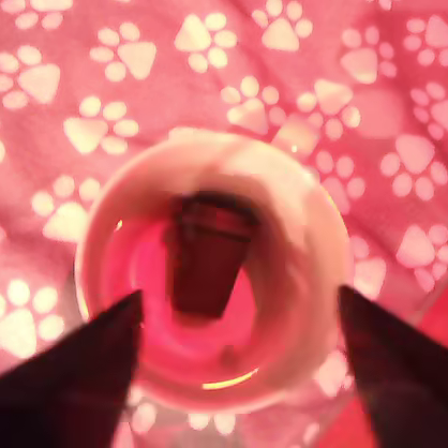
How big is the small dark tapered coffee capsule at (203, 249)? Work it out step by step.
Actual size: about 5.2 cm
Edges: (178, 312), (225, 195)
Size in the image = sqrt((225 - 178)^2 + (312 - 195)^2) = 126 px
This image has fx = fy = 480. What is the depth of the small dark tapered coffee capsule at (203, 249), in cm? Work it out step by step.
Distance from the camera = focal length * actual size / size in the image = 480 * 5.2 / 126 = 19.8 cm
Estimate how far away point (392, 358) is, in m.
0.092
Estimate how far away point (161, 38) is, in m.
0.246
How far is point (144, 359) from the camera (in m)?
0.161
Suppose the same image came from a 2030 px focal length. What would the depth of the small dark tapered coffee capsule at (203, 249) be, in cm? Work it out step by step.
Distance from the camera = focal length * actual size / size in the image = 2030 * 5.2 / 126 = 83.8 cm
